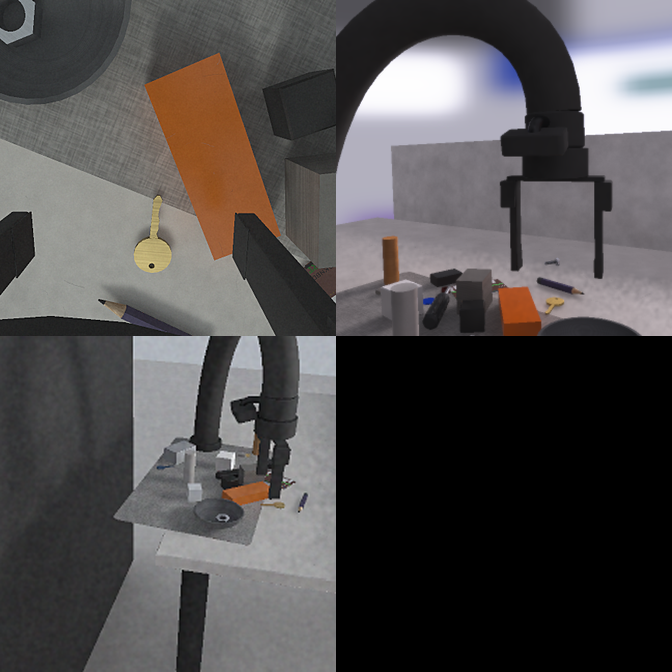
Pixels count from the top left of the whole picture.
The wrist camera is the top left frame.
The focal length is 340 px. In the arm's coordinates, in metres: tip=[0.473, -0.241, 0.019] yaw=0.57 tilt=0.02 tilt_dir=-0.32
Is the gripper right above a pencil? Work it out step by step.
Pencil: pixel (143, 319)
Spot straight below the gripper: (137, 199)
Gap right in the image ≈ 0.004 m
Gap up in the image ≈ -0.083 m
Image right, in the arm's axes = (cos(yaw), sin(yaw)) = (cos(0.57), sin(0.57)) = (0.842, 0.540)
Image up, in the arm's axes = (-sin(yaw), cos(yaw)) = (-0.540, 0.842)
Move = gap right · image right + gap up · image up = 0.004 · (0.842, 0.540) + (-0.083) · (-0.540, 0.842) = (0.048, -0.068) m
Goal = tip + move = (0.473, -0.241) + (0.048, -0.068) = (0.521, -0.309) m
Distance to move = √(0.048² + (-0.068)²) = 0.083 m
Lined up (within 0.02 m)? 0.083 ≥ 0.02, so no
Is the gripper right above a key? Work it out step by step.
Key: pixel (153, 246)
Spot straight below the gripper: (137, 199)
Gap right in the image ≈ 0.010 m
Gap up in the image ≈ -0.030 m
Image right, in the arm's axes = (cos(yaw), sin(yaw)) = (cos(0.57), sin(0.57)) = (0.842, 0.540)
Image up, in the arm's axes = (-sin(yaw), cos(yaw)) = (-0.540, 0.842)
Move = gap right · image right + gap up · image up = 0.010 · (0.842, 0.540) + (-0.030) · (-0.540, 0.842) = (0.025, -0.020) m
Goal = tip + move = (0.473, -0.241) + (0.025, -0.020) = (0.498, -0.261) m
Distance to move = √(0.025² + (-0.020)²) = 0.032 m
Lined up (within 0.02 m)? 0.032 ≥ 0.02, so no
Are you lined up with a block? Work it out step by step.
Block: pixel (211, 149)
Spot straight below the gripper: (137, 199)
Gap right in the image ≈ 0.042 m
Gap up in the image ≈ 0.036 m
Image right, in the arm's axes = (cos(yaw), sin(yaw)) = (cos(0.57), sin(0.57)) = (0.842, 0.540)
Image up, in the arm's axes = (-sin(yaw), cos(yaw)) = (-0.540, 0.842)
Move = gap right · image right + gap up · image up = 0.042 · (0.842, 0.540) + 0.036 · (-0.540, 0.842) = (0.016, 0.053) m
Goal = tip + move = (0.473, -0.241) + (0.016, 0.053) = (0.489, -0.188) m
Distance to move = √(0.016² + 0.053²) = 0.055 m
Lined up (within 0.02 m)? 0.055 ≥ 0.02, so no
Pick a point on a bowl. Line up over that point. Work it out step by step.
Bowl: pixel (35, 63)
Spot straight below the gripper: (137, 199)
Gap right in the image ≈ -0.058 m
Gap up in the image ≈ 0.082 m
Image right, in the arm's axes = (cos(yaw), sin(yaw)) = (cos(0.57), sin(0.57)) = (0.842, 0.540)
Image up, in the arm's axes = (-sin(yaw), cos(yaw)) = (-0.540, 0.842)
Move = gap right · image right + gap up · image up = -0.058 · (0.842, 0.540) + 0.082 · (-0.540, 0.842) = (-0.093, 0.038) m
Goal = tip + move = (0.473, -0.241) + (-0.093, 0.038) = (0.380, -0.203) m
Distance to move = √((-0.093)² + 0.038²) = 0.100 m
Lined up to begin with (within 0.02 m)? 0.100 ≥ 0.02, so no
